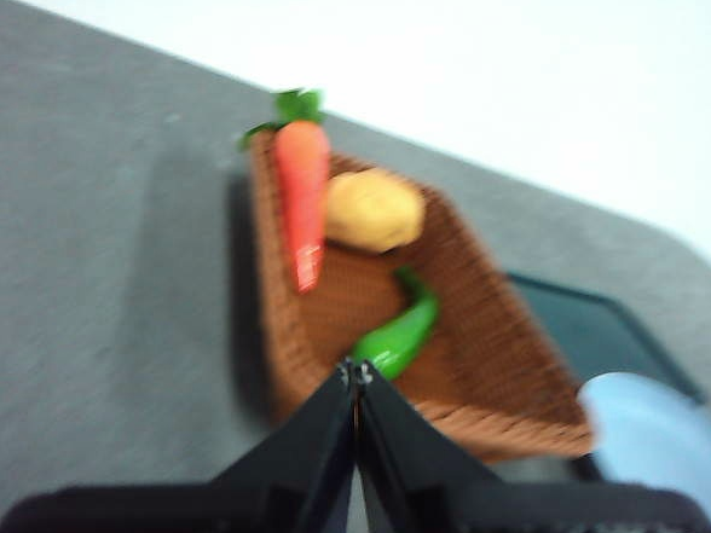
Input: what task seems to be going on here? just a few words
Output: picking or placing toy food
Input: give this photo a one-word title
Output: vegetables
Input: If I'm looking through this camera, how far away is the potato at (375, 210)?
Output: 42.4 cm
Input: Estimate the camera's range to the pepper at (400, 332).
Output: 32.9 cm
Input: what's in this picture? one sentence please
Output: a gripper is over a brown basket holding an orange carrot, a yellowish lumpy item and a green pepper, on a grey surface with a pale round dish and a dark tray nearby.
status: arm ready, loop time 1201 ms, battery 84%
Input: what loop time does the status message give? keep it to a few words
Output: 1201 ms
